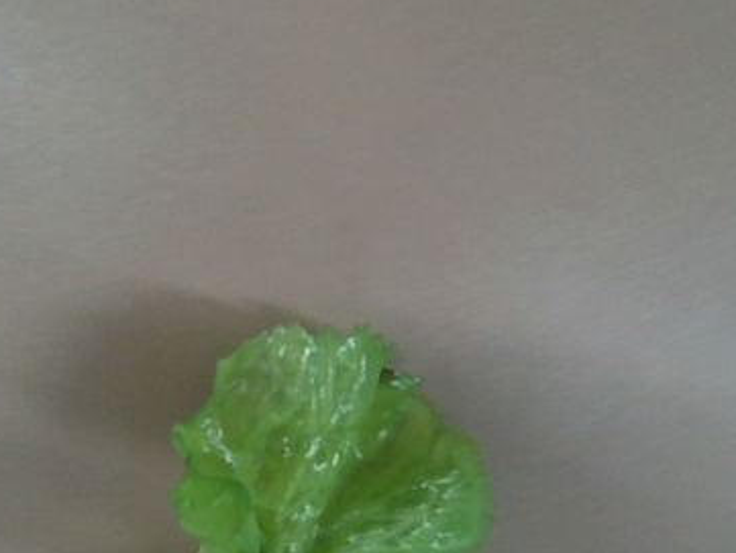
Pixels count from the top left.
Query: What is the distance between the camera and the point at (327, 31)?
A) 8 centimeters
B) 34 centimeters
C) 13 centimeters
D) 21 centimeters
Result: D
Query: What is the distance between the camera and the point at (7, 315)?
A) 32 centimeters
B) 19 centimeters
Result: B
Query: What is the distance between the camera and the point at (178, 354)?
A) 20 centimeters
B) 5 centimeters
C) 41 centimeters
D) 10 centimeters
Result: A
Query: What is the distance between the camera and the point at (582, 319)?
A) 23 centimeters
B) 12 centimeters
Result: A
